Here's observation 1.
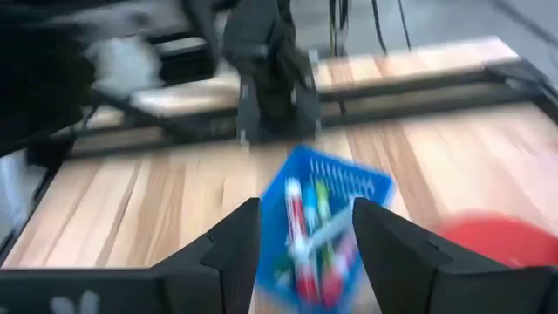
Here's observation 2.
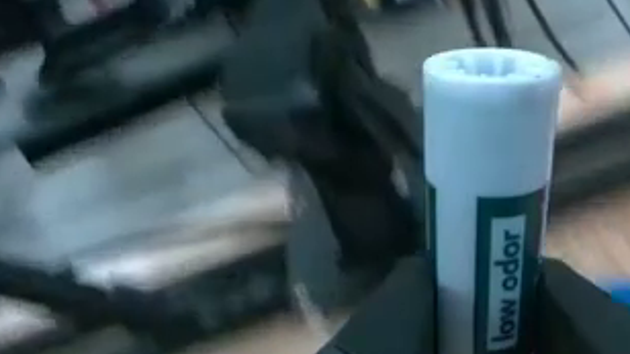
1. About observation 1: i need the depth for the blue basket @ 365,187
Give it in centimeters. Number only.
29.9
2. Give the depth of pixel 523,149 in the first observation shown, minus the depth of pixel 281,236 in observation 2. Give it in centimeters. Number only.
-13.8
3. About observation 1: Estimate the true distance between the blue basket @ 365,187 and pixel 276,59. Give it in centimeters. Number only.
17.2
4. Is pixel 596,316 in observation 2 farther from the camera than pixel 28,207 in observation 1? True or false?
false
